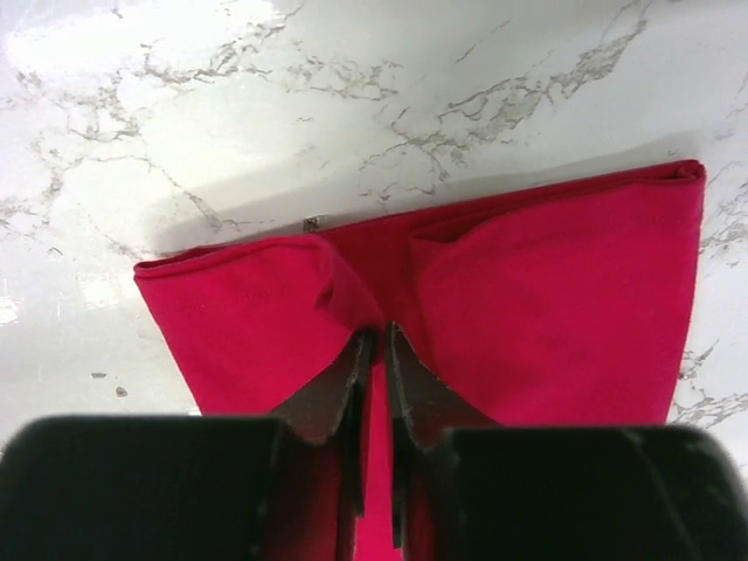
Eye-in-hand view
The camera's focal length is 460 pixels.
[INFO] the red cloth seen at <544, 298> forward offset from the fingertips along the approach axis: 33 mm
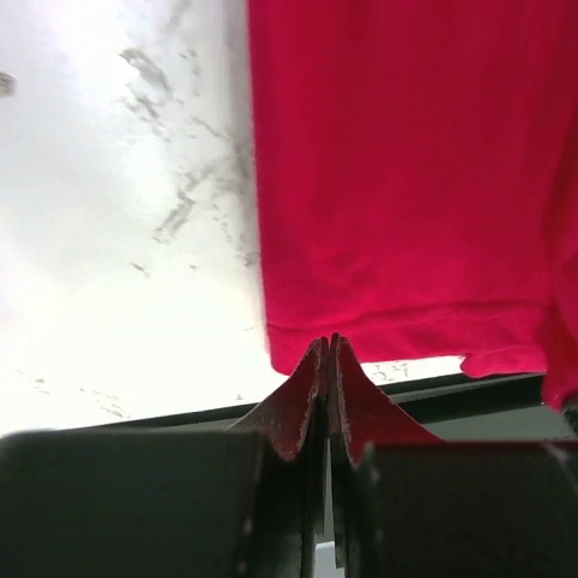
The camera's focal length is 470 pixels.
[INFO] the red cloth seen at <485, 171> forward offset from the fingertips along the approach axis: 44 mm
